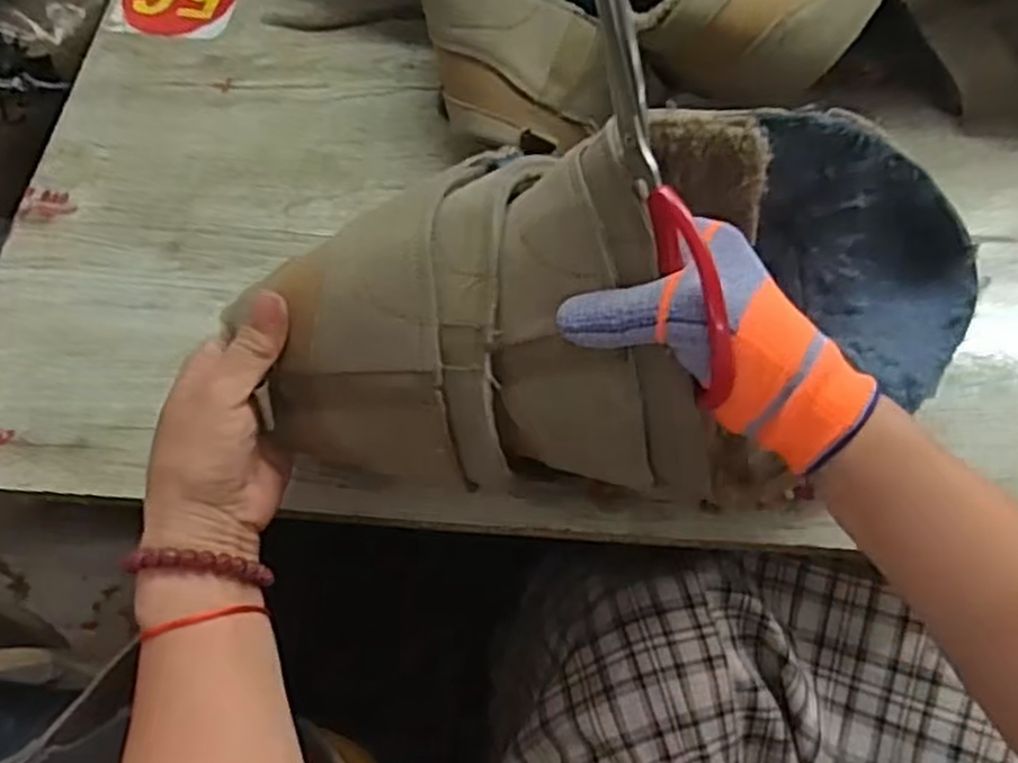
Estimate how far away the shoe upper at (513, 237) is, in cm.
37.6
